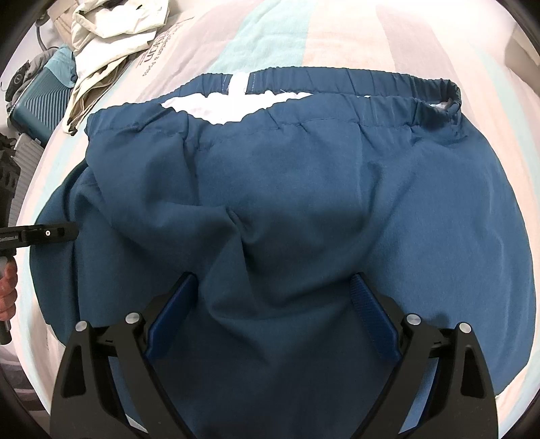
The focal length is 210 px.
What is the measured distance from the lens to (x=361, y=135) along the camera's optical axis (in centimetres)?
13.1

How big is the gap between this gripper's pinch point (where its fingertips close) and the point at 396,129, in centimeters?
14.4

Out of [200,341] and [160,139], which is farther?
[160,139]

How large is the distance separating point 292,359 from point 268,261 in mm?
55

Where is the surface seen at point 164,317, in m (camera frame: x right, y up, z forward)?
(-0.044, -0.039, 0.069)

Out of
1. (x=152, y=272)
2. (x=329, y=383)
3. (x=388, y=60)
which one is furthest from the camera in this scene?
(x=388, y=60)

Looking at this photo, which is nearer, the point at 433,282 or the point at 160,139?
the point at 433,282

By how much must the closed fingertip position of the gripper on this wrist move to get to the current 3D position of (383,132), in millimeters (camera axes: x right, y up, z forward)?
(81, 102, 0)

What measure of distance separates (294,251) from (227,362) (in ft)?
0.237

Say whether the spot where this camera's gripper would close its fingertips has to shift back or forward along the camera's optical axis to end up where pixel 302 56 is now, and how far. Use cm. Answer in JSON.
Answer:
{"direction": "forward", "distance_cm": 11.3}

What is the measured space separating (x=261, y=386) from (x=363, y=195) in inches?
4.80

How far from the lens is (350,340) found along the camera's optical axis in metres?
0.092

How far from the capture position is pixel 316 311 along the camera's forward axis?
0.100 m

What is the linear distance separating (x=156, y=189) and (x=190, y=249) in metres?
0.042

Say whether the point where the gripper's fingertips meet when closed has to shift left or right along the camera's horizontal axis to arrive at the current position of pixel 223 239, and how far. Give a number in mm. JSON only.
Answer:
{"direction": "left", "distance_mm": 27}

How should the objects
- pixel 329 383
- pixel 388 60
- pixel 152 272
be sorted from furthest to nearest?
pixel 388 60
pixel 152 272
pixel 329 383

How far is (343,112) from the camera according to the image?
13.7cm

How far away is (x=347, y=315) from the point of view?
9.9 centimetres

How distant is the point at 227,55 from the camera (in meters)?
0.267

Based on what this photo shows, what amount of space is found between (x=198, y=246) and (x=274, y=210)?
0.044m

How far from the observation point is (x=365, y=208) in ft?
0.358

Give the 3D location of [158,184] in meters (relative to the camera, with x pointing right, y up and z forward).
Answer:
(-0.069, 0.021, 0.110)

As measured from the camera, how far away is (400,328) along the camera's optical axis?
61 millimetres

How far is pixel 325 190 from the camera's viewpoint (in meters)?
0.111

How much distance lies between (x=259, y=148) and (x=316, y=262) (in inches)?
2.97

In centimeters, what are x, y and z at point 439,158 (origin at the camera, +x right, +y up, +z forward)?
(12.2, 4.6, 11.2)

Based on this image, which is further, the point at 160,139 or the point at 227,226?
the point at 160,139
